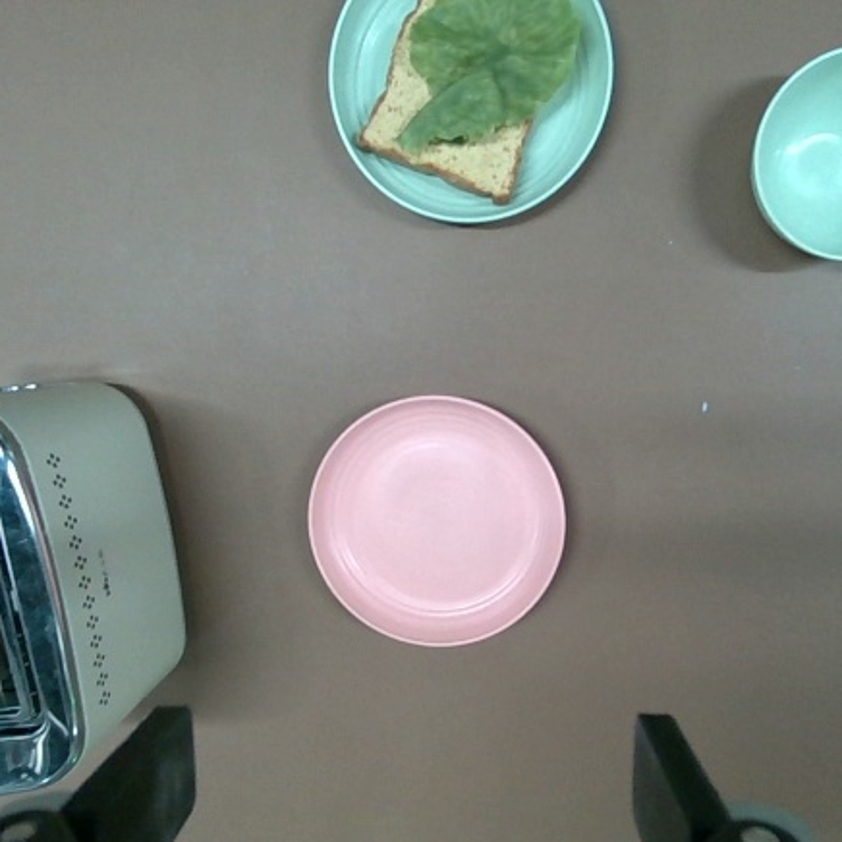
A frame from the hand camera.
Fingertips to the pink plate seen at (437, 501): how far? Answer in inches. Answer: 17.0 inches
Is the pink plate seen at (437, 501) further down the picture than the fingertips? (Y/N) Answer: N
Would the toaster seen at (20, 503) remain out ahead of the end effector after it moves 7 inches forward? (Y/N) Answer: Y
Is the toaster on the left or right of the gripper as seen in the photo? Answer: Left
